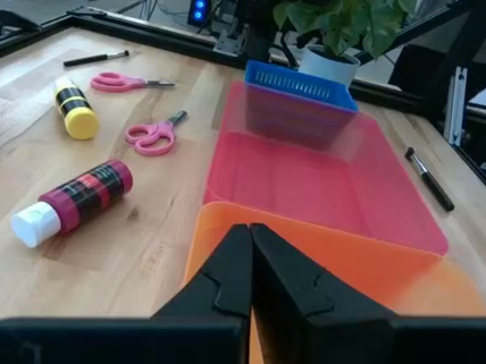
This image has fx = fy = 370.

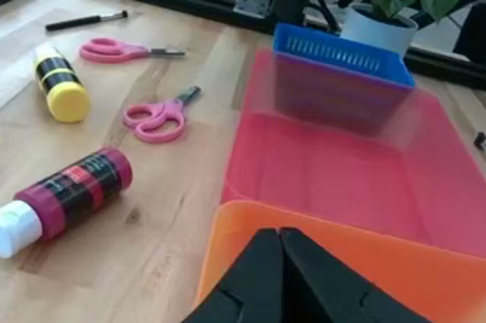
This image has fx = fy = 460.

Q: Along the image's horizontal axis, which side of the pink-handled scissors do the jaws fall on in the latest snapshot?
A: right
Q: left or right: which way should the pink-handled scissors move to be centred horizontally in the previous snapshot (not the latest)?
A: right
